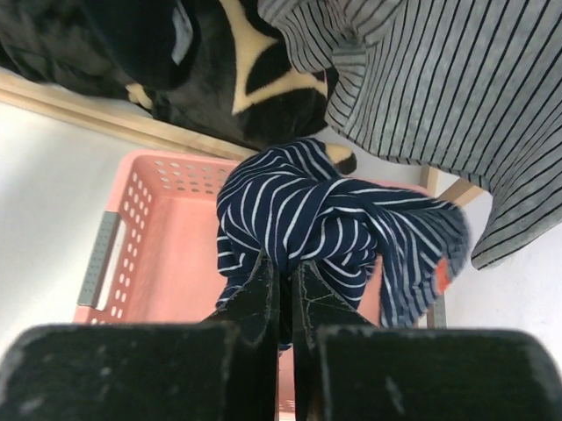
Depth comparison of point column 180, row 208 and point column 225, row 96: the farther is point column 180, row 208.
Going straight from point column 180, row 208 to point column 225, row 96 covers 14.2 centimeters.
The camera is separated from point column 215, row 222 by 41.6 centimeters.
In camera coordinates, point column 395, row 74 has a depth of 19.3 centimeters.
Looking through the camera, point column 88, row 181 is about 42.3 centimeters away.
